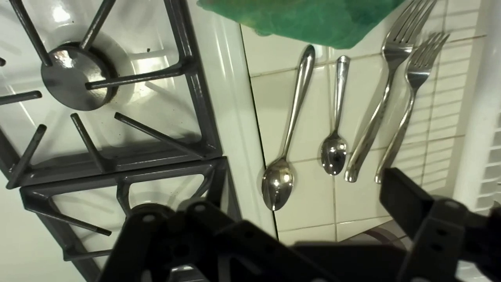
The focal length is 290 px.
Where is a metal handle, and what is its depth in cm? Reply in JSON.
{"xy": [362, 148], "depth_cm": 33.5}
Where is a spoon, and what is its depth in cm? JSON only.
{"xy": [333, 149], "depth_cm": 32.5}
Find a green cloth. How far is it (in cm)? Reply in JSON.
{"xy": [329, 22], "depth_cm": 23.7}
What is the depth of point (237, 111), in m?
0.316
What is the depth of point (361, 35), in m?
0.251
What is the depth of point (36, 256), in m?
0.441
